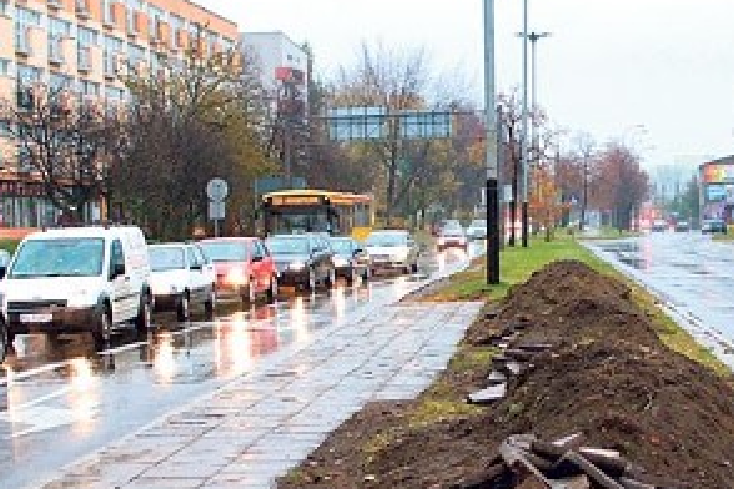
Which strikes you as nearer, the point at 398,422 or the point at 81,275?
the point at 398,422

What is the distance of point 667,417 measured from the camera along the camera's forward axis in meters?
9.06

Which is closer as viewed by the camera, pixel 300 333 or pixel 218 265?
pixel 300 333

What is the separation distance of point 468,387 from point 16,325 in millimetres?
11270

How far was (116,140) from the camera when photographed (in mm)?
52286

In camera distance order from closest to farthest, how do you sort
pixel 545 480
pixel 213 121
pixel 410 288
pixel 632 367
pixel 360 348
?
pixel 545 480
pixel 632 367
pixel 360 348
pixel 410 288
pixel 213 121

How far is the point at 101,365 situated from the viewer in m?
21.5

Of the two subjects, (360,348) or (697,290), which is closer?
(360,348)

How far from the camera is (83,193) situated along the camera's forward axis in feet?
170

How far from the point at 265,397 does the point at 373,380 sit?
1840mm

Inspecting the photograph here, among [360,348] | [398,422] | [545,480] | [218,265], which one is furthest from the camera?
[218,265]

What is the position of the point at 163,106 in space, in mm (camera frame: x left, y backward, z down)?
(7633, -57941, -5195)

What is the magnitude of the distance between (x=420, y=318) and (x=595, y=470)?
74.5ft

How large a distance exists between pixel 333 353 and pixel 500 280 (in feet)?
55.0

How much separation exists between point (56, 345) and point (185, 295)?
4791 millimetres

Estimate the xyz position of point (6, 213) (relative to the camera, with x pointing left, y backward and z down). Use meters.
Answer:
(17.17, -73.65, -1.43)

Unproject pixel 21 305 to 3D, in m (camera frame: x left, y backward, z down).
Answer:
(5.47, -24.38, 0.99)

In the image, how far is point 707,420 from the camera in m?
9.59

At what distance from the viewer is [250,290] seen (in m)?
36.3

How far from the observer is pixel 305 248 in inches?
1660

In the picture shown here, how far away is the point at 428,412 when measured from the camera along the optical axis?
43.2ft

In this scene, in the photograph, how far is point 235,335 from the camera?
87.1 feet

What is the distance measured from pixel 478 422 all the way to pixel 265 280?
26.8 m
